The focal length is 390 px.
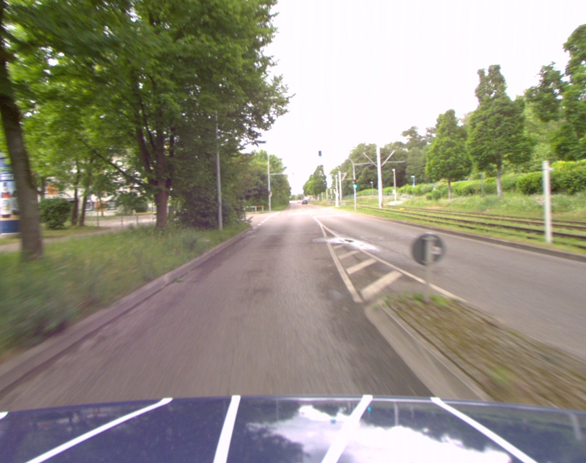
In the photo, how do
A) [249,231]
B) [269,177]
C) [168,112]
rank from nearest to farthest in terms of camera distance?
1. [168,112]
2. [249,231]
3. [269,177]

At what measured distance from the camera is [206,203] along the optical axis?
780 inches

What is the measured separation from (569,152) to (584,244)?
11.1 m

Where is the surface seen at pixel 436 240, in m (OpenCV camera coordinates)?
(5.16, 0.26, 15.62)

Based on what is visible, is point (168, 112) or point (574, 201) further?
point (574, 201)

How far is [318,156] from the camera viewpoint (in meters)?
40.5

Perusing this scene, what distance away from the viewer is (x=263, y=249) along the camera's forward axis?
567 inches

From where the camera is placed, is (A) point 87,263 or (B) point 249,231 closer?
(A) point 87,263

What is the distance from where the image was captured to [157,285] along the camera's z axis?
737 cm

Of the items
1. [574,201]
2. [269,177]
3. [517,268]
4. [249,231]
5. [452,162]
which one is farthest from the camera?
[269,177]

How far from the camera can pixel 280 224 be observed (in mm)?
29248

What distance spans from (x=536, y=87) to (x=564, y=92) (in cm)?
129

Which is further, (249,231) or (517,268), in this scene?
(249,231)

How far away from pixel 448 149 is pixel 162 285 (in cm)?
3950

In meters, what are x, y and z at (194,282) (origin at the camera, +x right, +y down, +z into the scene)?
(-2.22, 1.10, 8.31)

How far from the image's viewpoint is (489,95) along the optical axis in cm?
3209

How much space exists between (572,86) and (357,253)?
1750cm

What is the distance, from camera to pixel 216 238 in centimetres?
1563

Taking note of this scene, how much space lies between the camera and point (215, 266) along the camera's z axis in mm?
10365

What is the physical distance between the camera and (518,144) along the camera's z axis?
31221 mm

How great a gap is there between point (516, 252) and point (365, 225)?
1226 centimetres

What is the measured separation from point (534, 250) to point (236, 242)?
10266 mm

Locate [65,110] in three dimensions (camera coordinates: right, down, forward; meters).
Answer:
(-8.72, -4.59, 13.36)
